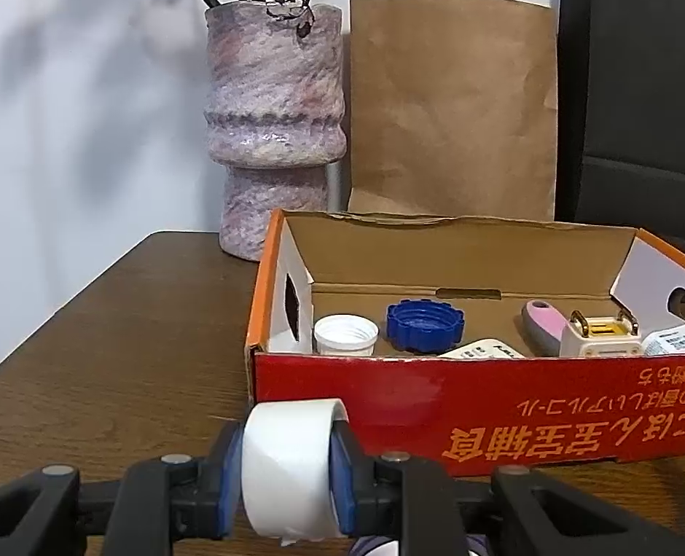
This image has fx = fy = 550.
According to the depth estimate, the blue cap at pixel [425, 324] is 36.4 centimeters from the camera.
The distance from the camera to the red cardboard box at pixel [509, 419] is 23.7 centimeters.
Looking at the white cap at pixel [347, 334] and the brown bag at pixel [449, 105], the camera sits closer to the white cap.
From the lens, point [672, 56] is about 41.8 centimeters away.
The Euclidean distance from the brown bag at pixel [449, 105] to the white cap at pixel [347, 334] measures 26.7 centimeters.
